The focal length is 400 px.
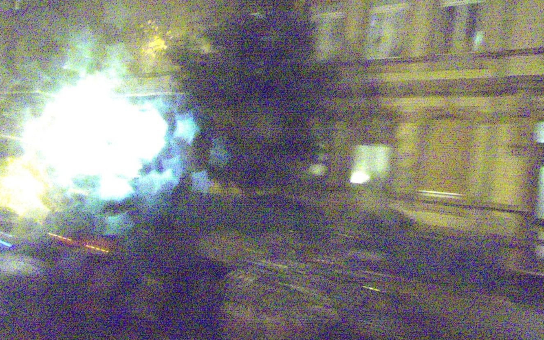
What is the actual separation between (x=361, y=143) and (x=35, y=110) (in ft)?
55.4

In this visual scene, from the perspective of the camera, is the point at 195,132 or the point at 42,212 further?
the point at 195,132

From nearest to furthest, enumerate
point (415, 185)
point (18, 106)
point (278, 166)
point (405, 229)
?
1. point (405, 229)
2. point (278, 166)
3. point (415, 185)
4. point (18, 106)

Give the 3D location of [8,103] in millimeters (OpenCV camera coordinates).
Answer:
(-14385, -3510, 21924)

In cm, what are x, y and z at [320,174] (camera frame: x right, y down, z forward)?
(130, 12, 1084)

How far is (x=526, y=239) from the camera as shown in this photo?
375 inches

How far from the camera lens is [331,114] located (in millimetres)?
12340

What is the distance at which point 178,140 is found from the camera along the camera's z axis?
34.2ft

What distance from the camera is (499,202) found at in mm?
9800

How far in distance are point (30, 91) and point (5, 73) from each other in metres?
5.74

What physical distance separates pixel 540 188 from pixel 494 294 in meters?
4.52

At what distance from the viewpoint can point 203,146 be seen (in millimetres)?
10111

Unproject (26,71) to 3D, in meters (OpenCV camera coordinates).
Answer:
(-12.85, -4.95, 21.14)

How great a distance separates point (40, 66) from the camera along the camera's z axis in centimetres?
2092

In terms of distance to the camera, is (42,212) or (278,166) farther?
(278,166)

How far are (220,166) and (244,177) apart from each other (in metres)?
0.68

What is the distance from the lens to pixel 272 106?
919 cm

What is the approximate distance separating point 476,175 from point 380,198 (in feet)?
8.03

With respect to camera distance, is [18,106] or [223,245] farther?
[18,106]

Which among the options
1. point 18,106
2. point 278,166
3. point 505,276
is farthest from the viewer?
point 18,106

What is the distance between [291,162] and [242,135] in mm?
1674

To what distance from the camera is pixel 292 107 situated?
9306mm

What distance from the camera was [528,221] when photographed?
9695 millimetres
